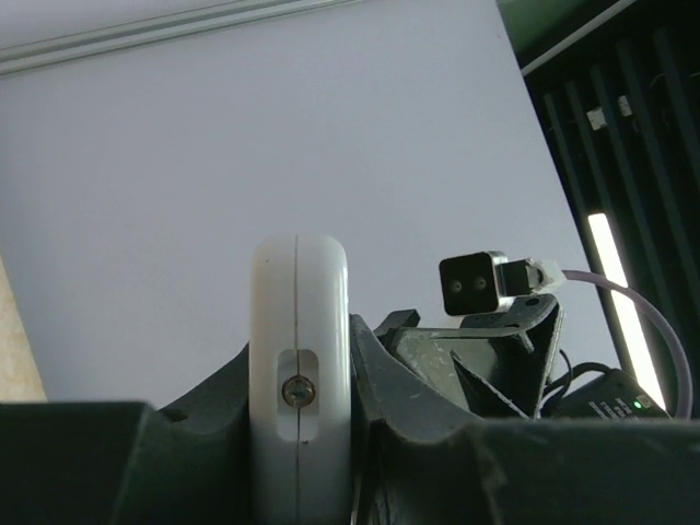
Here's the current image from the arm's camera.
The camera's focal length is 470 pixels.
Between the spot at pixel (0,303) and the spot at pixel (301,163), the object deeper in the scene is the spot at pixel (301,163).
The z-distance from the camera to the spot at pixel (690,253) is 77.0 inches.
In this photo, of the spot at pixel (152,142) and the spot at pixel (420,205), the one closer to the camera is the spot at pixel (152,142).
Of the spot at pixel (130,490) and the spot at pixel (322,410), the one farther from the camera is the spot at pixel (322,410).
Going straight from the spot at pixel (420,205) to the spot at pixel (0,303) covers 25.9 inches.
